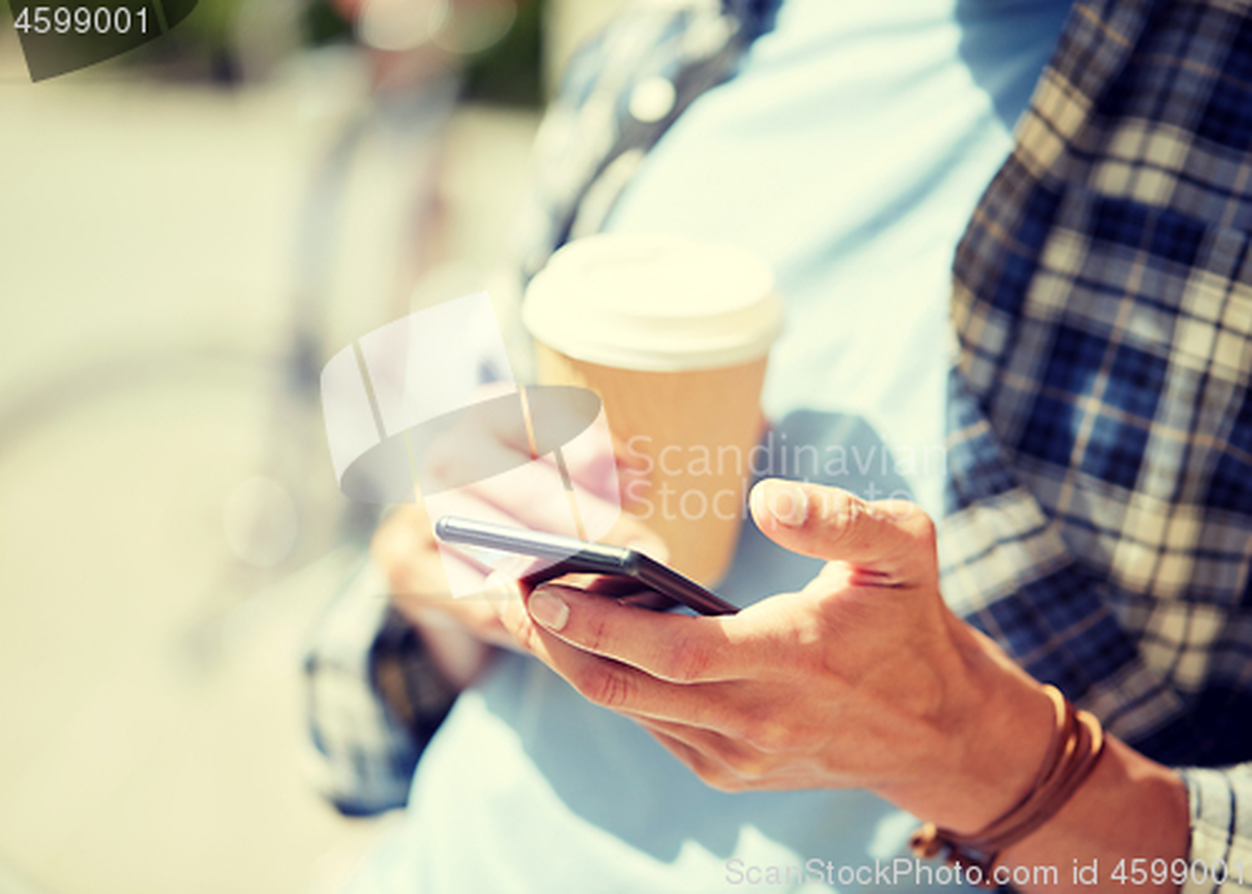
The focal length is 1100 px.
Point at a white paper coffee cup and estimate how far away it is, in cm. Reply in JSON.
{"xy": [667, 371], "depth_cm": 37.1}
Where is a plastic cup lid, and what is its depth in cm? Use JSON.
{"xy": [654, 304], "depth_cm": 37.7}
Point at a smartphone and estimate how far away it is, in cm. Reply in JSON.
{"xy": [582, 559], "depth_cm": 31.3}
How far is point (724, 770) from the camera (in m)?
0.395
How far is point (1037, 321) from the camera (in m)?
0.436
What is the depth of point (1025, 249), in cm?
44.0
